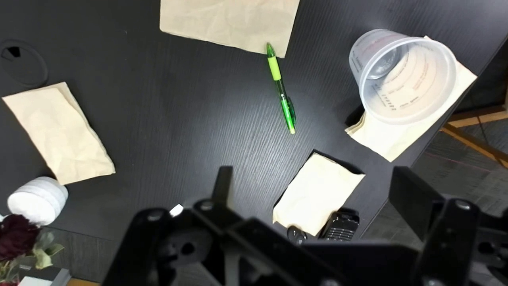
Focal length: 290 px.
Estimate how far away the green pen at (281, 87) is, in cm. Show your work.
True size ≈ 14.0 cm
Endpoints: (268, 43), (295, 133)
Size in pixels = √((295 − 268)² + (133 − 43)²) = 94 px
Depth = focal length × true size / size in pixels = 290 × 14.0 / 94 = 43.2 cm
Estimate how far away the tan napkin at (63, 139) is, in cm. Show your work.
True size ≈ 16.6 cm
Endpoints: (33, 89), (87, 179)
Size in pixels = √((87 − 33)² + (179 − 89)²) = 105 px
Depth = focal length × true size / size in pixels = 290 × 16.6 / 105 = 45.8 cm
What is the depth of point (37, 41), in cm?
39.8
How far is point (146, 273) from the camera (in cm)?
8.2
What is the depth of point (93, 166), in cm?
50.2
